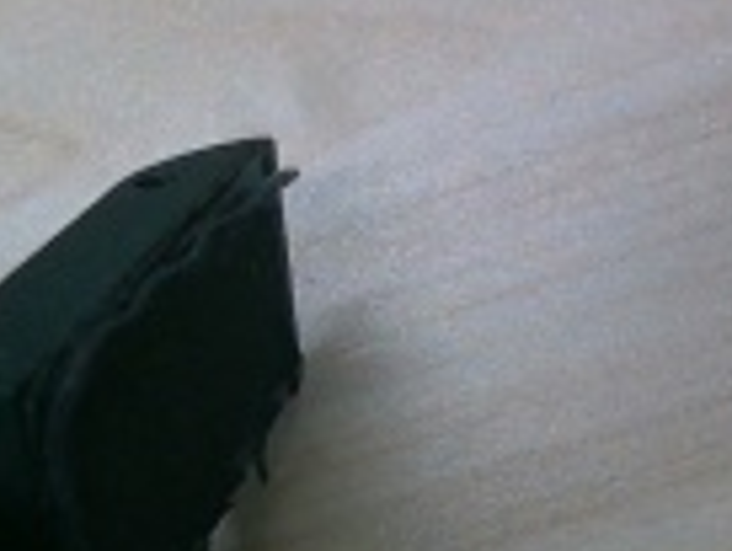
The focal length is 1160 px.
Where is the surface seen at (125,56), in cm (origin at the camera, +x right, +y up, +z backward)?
(-2.4, 2.3, -12.6)

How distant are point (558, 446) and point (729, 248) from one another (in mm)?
24

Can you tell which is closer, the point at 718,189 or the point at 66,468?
the point at 66,468

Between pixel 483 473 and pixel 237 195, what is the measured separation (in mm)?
33

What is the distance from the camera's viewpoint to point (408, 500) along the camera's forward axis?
101mm

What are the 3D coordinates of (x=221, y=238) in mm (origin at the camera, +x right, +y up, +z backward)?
(-9, 3, -81)

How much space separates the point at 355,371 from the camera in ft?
0.350

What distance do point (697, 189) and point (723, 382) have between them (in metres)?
0.019

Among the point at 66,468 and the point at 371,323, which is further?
the point at 371,323

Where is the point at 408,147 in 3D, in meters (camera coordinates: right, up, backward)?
(0.004, 0.012, -0.115)

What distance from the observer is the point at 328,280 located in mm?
111

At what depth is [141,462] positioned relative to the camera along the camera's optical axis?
7.3cm

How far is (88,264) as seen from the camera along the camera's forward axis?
76mm

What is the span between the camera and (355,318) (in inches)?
4.28

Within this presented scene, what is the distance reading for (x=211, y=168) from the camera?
0.285ft

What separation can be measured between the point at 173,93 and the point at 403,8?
24mm

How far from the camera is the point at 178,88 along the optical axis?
4.83 inches

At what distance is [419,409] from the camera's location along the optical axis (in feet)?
0.341

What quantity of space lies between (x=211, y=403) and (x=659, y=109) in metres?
0.054

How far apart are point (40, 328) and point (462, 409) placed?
0.140 feet
